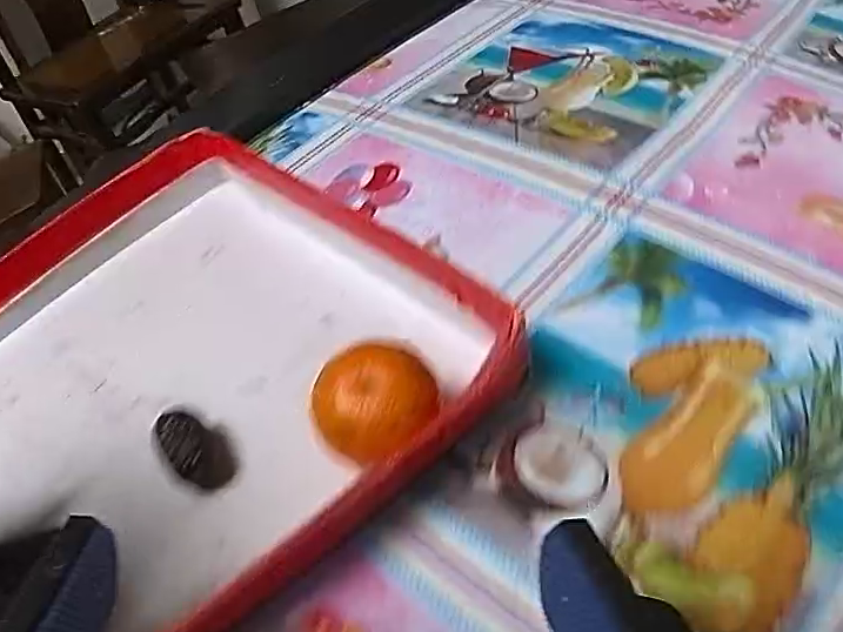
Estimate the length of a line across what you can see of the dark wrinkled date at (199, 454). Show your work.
Actual span: about 3.0 cm
Endpoints: (153, 424), (233, 476)
Span in the image = sqrt((233 - 153)^2 + (476 - 424)^2) = 95 px
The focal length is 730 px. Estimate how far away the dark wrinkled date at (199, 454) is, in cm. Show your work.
Depth = focal length * actual span / span in the image = 730 * 3.0 / 95 = 23.1 cm
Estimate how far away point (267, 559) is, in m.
0.169
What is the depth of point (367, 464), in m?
0.193
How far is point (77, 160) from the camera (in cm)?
140.6
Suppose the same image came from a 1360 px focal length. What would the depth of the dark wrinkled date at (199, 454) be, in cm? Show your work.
Depth = focal length * actual span / span in the image = 1360 * 3.0 / 95 = 42.9 cm
